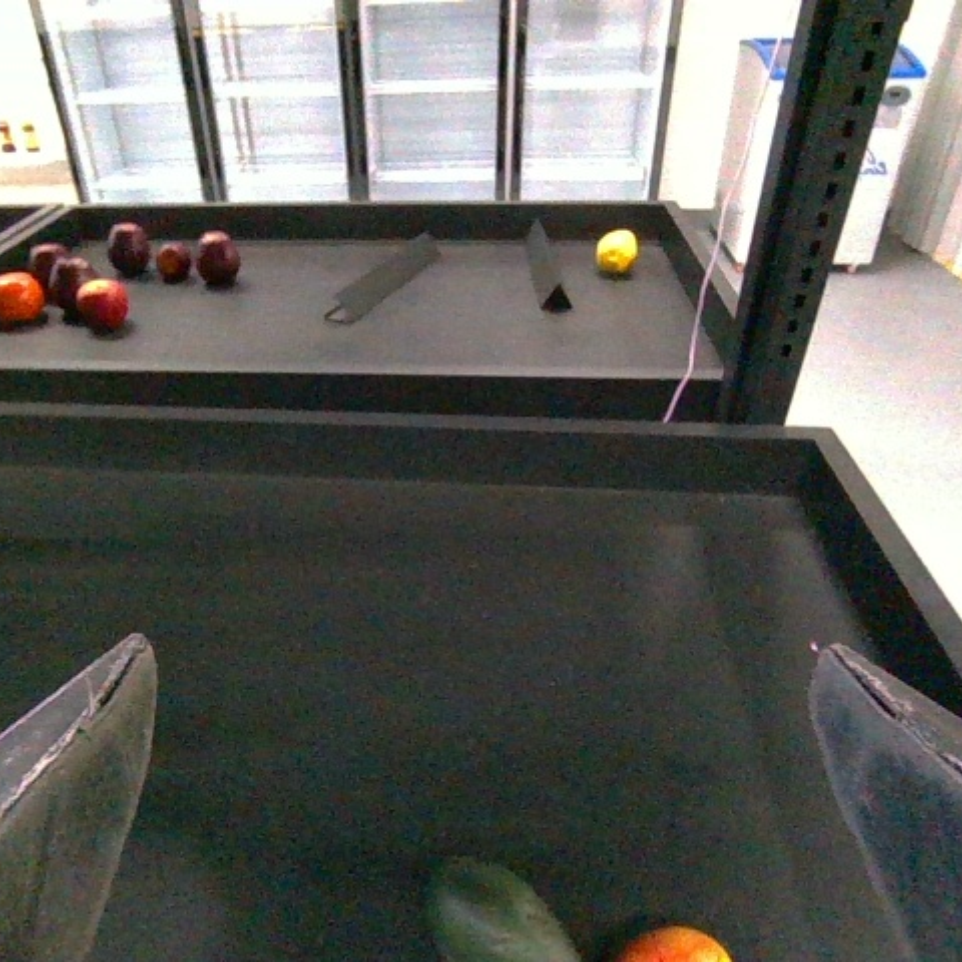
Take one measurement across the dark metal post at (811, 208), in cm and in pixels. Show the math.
Physical size: about 7.3 cm
Edges: (764, 194), (845, 218)
Size in pixels = sqrt((845 - 764)^2 + (218 - 194)^2) = 84 px
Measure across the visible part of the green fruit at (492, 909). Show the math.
Physical size: about 6.9 cm
Edges: (429, 909), (550, 909)
Size in pixels = 550 - 429 = 121 px
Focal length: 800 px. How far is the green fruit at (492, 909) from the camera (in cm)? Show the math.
Depth = focal length * physical size / size in pixels = 800 * 6.9 / 121 = 45.6 cm
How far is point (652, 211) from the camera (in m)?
1.509
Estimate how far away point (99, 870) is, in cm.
8.3
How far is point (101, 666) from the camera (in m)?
0.088
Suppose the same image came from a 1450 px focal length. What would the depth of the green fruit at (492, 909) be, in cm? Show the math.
Depth = focal length * physical size / size in pixels = 1450 * 6.9 / 121 = 82.7 cm
